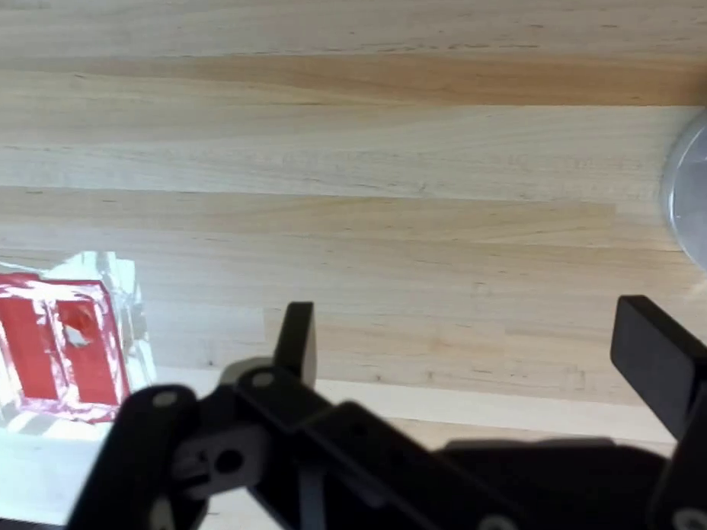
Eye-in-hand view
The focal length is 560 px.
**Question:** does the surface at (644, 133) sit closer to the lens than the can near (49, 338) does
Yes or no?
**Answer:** Yes

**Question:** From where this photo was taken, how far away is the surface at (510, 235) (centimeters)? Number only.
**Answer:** 41.2

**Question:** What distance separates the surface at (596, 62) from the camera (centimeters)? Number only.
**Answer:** 35.7

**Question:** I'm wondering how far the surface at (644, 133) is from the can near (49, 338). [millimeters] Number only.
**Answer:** 531

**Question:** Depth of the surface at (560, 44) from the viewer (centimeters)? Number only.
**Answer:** 35.7

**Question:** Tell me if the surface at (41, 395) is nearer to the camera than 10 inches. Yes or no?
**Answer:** No

